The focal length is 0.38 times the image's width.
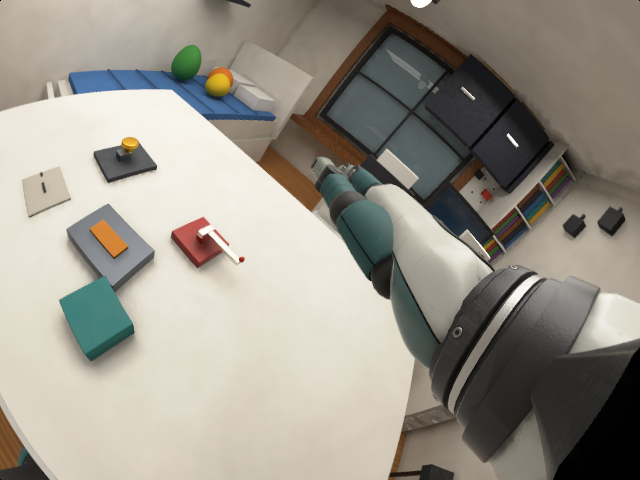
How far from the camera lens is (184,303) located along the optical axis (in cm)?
39.6

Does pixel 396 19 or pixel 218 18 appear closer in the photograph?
pixel 218 18

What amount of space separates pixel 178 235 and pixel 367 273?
48.1 cm

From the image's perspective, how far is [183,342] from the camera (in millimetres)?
347

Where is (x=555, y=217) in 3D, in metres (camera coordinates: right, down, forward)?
(2.406, -0.230, 1.608)

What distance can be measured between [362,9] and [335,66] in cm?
98.2

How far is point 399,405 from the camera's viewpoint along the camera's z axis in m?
0.508

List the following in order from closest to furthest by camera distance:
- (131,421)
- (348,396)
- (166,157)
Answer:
1. (131,421)
2. (348,396)
3. (166,157)

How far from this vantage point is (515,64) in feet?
4.019

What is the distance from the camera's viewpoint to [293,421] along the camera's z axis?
35.7cm

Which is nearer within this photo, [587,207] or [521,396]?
[521,396]

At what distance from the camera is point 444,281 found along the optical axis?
0.070 meters

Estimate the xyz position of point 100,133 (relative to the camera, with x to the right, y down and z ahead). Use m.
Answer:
(-0.692, -0.336, 0.479)

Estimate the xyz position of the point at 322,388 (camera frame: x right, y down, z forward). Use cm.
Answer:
(0.5, 31.4, 44.2)

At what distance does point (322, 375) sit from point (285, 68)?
2.795 metres

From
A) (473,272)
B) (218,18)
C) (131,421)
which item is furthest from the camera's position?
(218,18)

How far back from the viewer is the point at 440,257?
0.076 metres

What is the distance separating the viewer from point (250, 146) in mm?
2350

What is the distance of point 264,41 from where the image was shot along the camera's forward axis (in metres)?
2.408

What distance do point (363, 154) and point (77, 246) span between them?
10.205 ft

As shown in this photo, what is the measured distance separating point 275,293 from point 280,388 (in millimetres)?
222

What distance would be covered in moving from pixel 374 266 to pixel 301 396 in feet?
1.404

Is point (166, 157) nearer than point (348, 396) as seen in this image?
No
